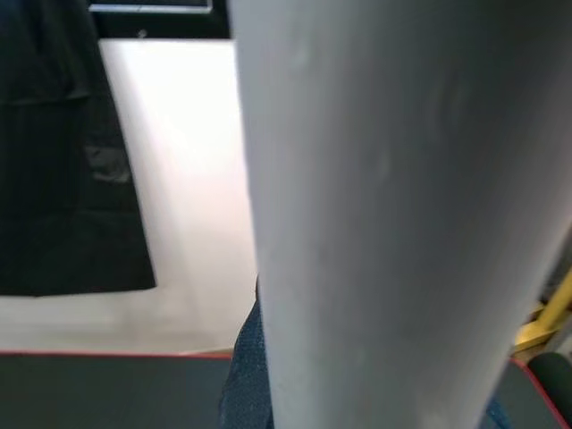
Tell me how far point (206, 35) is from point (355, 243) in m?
0.533

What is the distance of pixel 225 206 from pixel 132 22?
0.315 meters

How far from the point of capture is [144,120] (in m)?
0.547

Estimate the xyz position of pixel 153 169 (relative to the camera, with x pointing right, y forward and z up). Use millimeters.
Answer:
(-217, 592, 67)

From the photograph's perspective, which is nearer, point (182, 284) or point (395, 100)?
point (395, 100)

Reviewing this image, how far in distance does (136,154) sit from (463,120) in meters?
0.597

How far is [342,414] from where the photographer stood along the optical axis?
0.192 feet

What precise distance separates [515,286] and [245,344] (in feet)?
0.152

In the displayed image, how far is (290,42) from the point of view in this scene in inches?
1.75

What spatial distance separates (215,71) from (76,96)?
0.631 feet

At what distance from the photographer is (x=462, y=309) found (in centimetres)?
5.1

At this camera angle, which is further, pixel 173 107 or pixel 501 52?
pixel 173 107

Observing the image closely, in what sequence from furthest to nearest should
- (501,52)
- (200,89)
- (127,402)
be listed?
(200,89) → (127,402) → (501,52)

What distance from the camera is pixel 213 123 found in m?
0.570

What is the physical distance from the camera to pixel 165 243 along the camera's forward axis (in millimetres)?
678

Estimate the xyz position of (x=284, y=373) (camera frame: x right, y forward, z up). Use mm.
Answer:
(0, 61, -28)

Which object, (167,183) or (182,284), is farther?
(182,284)

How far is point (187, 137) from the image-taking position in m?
0.574

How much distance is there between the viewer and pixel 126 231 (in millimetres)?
611

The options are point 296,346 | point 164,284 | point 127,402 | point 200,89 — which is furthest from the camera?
point 164,284

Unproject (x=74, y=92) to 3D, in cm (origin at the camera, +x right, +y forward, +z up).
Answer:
(-28.4, 48.5, 15.8)

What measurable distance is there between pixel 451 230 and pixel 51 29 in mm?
557

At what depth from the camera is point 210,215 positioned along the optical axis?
26.11 inches
